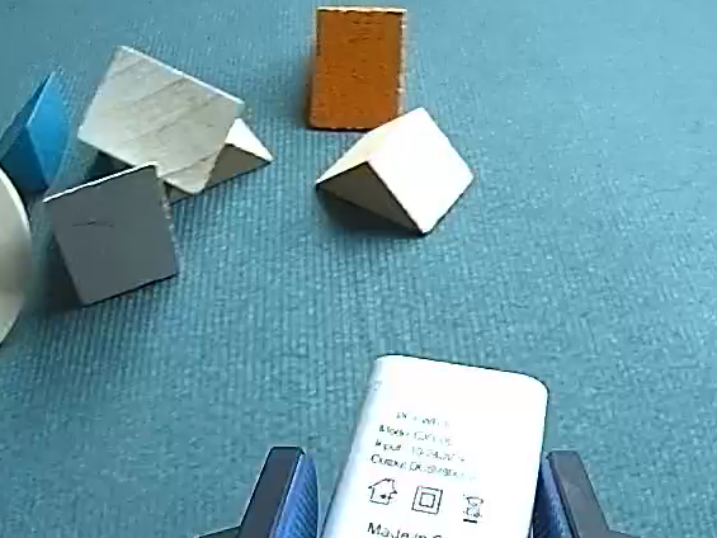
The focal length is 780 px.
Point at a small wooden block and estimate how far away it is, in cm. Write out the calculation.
Location: (357, 45)
Endpoints: (312, 67), (403, 70)
Span in pixels = √((403 - 312)² + (70 - 67)²) = 91 px
Physical span ≈ 3.0 cm
Depth = focal length × physical span / span in pixels = 780 × 3.0 / 91 = 25.7 cm
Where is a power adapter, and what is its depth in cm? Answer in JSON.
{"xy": [428, 519], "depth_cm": 10.4}
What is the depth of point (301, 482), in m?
0.108
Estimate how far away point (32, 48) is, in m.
0.282
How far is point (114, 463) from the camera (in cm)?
16.8
